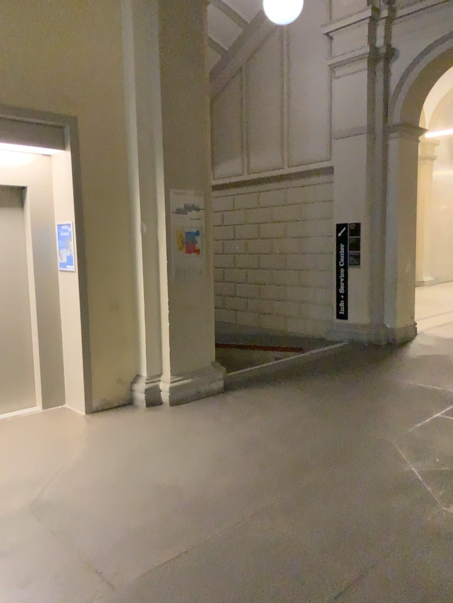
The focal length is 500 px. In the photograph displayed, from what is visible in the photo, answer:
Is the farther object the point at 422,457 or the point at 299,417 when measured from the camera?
the point at 299,417

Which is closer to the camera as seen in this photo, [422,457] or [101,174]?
[422,457]

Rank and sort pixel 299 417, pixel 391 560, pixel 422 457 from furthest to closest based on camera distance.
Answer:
pixel 299 417 → pixel 422 457 → pixel 391 560

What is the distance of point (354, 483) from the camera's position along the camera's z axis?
323 centimetres

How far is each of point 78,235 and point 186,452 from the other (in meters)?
2.18

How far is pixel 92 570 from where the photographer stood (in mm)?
2408

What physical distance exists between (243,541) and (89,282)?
280 cm

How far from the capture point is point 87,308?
4.62 m

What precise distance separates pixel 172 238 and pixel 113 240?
565 millimetres

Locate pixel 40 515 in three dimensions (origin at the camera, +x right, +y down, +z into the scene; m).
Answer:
(-1.08, 1.25, 2.91)

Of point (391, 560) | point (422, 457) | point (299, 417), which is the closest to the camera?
point (391, 560)

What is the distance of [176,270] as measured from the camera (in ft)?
16.1

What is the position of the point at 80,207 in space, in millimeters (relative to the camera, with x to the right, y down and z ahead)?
(-1326, -834, 4535)

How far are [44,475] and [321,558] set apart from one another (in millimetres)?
1934

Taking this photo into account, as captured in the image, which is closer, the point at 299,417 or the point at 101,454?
the point at 101,454

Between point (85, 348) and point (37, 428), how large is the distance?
2.64ft

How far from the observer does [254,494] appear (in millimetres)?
3096

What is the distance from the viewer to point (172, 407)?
4.79 meters

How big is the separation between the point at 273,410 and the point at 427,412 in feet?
4.38

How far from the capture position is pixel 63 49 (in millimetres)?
4355

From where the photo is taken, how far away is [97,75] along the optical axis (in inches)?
181

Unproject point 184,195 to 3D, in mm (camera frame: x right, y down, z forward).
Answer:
(-428, -1030, 4969)

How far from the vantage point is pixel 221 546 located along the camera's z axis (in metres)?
2.58
